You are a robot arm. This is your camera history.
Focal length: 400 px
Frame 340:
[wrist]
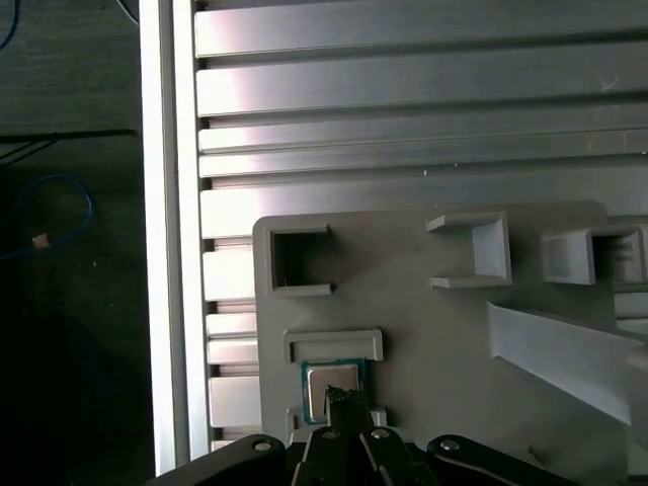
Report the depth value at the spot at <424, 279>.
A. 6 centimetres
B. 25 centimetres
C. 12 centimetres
B.
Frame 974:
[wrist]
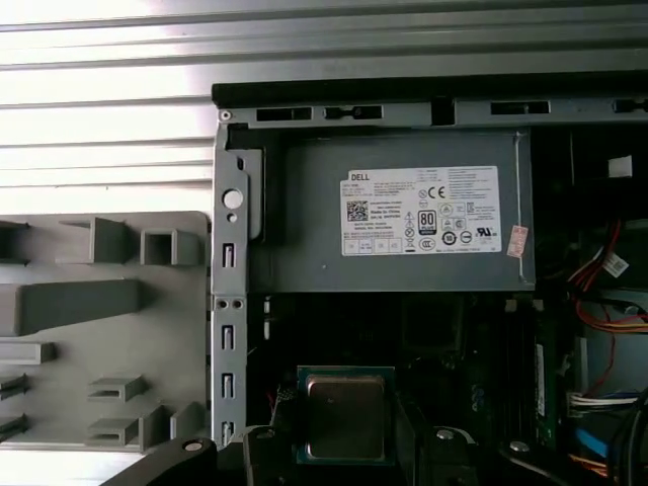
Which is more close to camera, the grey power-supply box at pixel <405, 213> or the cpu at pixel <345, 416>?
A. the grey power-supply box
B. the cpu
B.
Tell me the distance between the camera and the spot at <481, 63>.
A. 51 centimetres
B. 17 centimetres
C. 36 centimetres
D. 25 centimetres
C.
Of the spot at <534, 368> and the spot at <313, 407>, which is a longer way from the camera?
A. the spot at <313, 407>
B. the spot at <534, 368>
B.
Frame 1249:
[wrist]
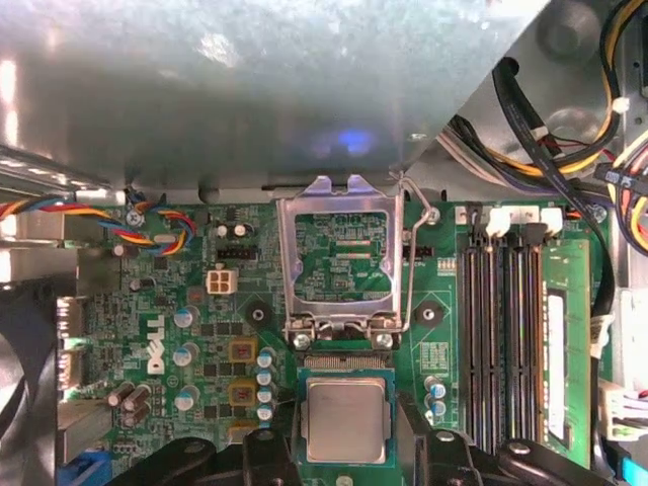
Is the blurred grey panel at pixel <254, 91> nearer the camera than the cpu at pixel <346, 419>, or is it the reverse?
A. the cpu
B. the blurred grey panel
B.
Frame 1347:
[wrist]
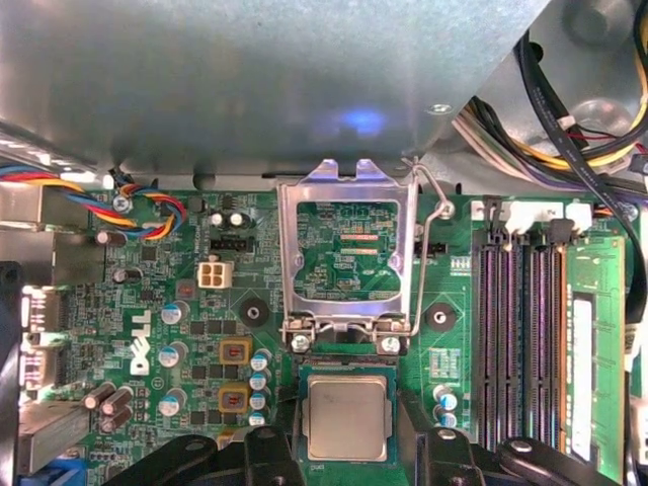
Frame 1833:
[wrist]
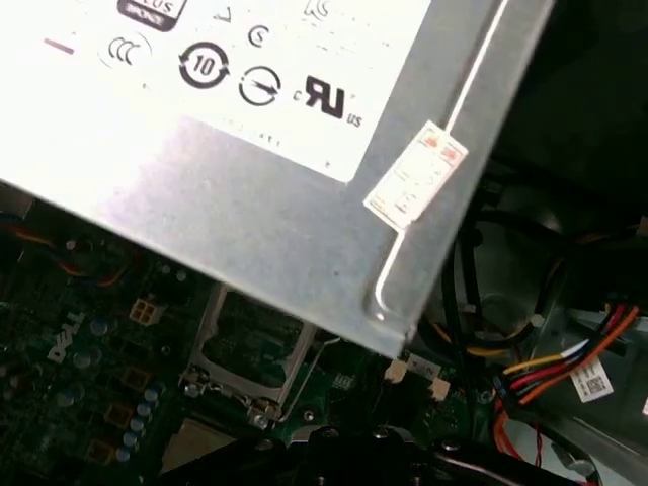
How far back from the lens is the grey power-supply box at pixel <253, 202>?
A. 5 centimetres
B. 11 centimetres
A.
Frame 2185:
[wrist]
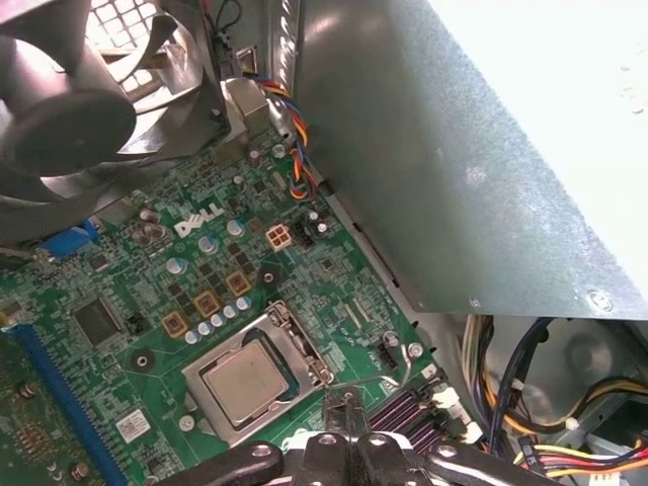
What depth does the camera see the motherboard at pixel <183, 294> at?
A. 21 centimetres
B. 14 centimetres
A.
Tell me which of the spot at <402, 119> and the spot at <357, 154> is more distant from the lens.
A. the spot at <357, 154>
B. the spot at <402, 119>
A.
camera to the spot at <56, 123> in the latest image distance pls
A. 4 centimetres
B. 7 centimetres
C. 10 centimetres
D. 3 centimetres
C.
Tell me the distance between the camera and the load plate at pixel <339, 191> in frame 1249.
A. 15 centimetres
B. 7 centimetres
A.
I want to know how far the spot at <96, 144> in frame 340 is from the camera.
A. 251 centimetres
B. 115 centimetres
B.
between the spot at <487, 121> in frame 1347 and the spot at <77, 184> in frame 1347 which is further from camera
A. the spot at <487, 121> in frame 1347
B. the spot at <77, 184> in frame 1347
B.
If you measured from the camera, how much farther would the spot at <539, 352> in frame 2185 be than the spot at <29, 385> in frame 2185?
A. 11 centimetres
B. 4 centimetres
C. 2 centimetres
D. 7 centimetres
D.
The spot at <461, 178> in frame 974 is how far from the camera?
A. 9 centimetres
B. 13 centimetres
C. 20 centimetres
C.
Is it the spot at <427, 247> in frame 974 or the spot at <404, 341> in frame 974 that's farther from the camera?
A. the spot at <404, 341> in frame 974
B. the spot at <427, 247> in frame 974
A.
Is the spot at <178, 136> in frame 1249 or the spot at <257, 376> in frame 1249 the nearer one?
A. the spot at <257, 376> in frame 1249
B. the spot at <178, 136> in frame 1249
B.
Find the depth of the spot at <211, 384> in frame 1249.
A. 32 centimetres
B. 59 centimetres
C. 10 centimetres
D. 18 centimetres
D.
